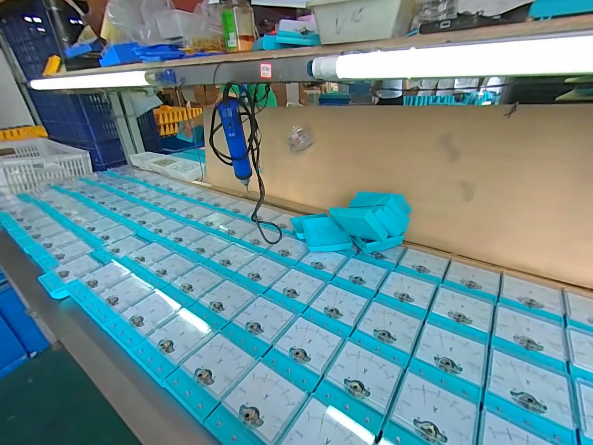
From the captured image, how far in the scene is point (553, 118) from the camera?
51.4 cm

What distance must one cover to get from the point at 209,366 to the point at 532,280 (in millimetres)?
664

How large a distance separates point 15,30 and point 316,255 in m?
1.88

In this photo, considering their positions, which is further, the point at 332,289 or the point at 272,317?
the point at 332,289

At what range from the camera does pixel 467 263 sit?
2.138 ft

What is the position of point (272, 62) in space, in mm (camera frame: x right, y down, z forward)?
(-43, -281, 496)

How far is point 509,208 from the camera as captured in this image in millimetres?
616

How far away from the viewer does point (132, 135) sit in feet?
4.82

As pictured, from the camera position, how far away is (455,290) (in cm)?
58.5

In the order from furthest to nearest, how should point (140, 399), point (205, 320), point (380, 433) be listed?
point (205, 320) > point (140, 399) > point (380, 433)

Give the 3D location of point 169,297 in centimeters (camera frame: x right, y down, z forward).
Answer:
(-27.2, 16.0, 60.6)

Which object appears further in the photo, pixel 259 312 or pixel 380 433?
pixel 259 312

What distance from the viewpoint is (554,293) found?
55.8 cm

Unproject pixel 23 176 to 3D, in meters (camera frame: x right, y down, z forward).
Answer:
(-1.280, -0.217, 1.324)

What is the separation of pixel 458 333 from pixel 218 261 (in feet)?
1.77

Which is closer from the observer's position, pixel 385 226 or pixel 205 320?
pixel 205 320

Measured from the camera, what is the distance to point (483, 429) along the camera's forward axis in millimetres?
364

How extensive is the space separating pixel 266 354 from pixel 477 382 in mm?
325

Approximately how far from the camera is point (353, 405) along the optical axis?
0.40 meters

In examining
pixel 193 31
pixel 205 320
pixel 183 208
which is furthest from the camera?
pixel 183 208

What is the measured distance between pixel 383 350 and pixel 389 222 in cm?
28.4

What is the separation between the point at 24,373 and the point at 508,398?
1.89 m

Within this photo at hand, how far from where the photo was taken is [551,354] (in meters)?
0.45
